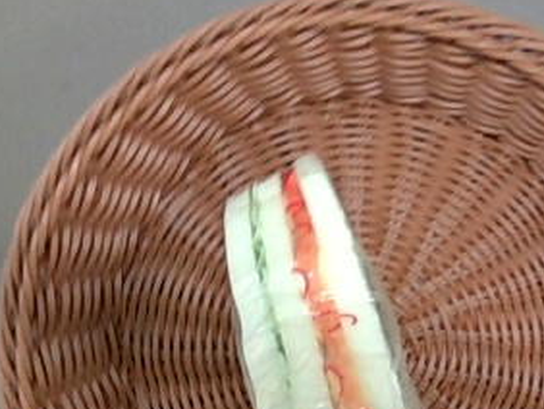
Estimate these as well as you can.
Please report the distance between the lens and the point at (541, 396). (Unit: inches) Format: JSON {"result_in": 12.8}
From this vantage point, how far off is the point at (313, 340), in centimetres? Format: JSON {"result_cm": 25.2}
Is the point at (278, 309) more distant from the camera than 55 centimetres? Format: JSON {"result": false}
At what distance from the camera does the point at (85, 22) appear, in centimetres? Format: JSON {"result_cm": 36.2}
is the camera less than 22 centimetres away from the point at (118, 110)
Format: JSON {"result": false}
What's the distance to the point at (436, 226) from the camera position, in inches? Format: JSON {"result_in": 13.0}
